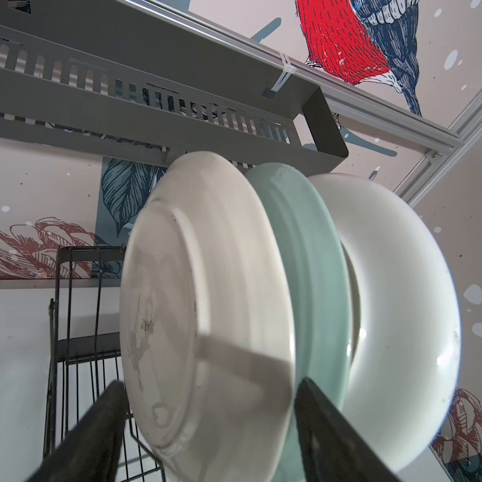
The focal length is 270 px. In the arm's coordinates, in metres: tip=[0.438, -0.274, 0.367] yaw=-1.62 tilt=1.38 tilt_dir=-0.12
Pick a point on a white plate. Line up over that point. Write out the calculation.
White plate: at (201, 292)
Spot straight below the gripper: (207, 391)
Offset right in the picture ≈ -0.008 m
Offset up in the picture ≈ 0.024 m
Picture right, in the arm's axes = (cos(yaw), sin(yaw)) = (cos(-1.62), sin(-1.62)) = (-0.049, -0.999)
Picture up, in the arm's axes = (-sin(yaw), cos(yaw)) = (0.999, -0.049)
Move = offset right × picture right + offset up × picture up = -0.008 × (-0.049, -0.999) + 0.024 × (0.999, -0.049) = (0.024, 0.007) m
Target = tip + move = (0.438, -0.274) + (0.024, 0.007) = (0.462, -0.267) m
Distance to move = √(0.024² + 0.007²) = 0.025 m
Lined up before moving (within 0.02 m)? 0.025 ≥ 0.02, so no
